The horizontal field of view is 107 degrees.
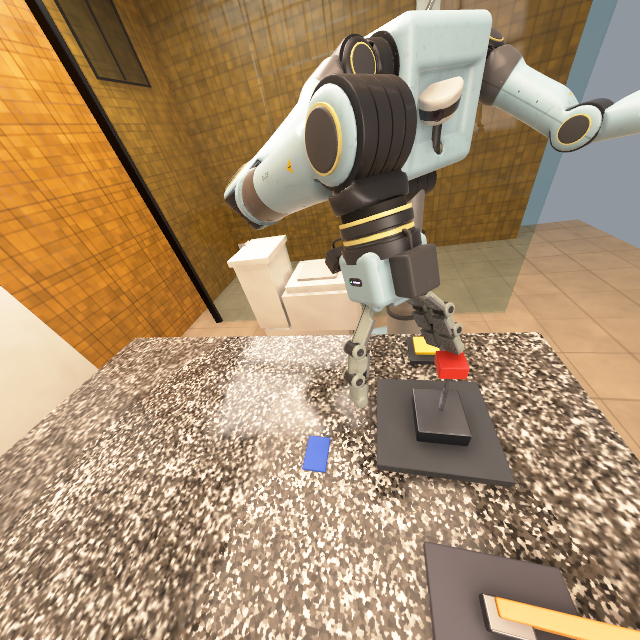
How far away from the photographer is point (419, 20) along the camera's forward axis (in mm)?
456

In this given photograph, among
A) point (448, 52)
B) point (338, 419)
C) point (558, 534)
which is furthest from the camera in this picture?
point (448, 52)

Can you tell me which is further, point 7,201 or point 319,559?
point 7,201

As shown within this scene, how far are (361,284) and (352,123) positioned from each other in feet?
0.360

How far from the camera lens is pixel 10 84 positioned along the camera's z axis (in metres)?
1.251

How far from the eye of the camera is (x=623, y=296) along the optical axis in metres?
1.598

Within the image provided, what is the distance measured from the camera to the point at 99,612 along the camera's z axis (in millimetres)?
270

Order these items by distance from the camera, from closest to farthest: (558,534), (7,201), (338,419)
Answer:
(558,534) < (338,419) < (7,201)

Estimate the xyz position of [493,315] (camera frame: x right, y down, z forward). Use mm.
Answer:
(1253, -32, 1690)

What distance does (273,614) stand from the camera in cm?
24.4

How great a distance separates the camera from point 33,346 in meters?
1.303

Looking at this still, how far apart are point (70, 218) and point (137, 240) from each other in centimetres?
41.6

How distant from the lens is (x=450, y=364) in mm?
264

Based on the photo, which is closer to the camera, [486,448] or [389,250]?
[389,250]

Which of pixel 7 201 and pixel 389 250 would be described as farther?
pixel 7 201

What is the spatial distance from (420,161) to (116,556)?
3.140ft

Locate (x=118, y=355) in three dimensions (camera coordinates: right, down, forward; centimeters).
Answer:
(-58.1, 10.2, 67.4)

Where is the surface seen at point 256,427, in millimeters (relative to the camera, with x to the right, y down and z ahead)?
(-112, 190, 415)

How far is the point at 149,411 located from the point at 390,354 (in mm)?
517

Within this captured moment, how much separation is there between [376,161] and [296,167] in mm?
76

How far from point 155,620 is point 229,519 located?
0.337 ft

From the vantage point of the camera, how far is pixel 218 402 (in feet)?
1.554

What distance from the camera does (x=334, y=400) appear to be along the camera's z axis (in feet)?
1.401
